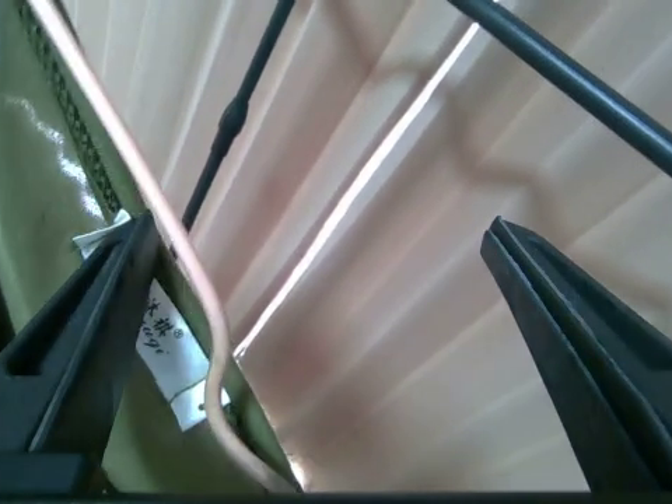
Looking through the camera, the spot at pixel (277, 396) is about 109 cm away.
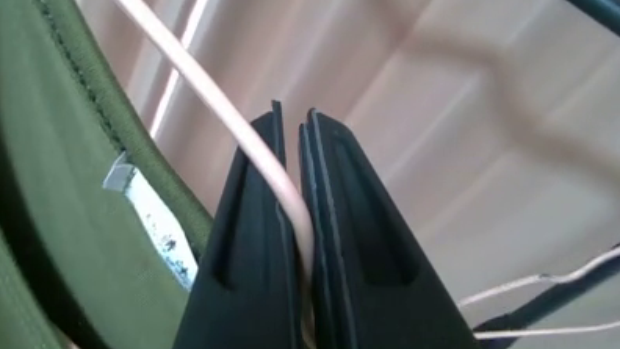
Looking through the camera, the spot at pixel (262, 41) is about 73 cm away.
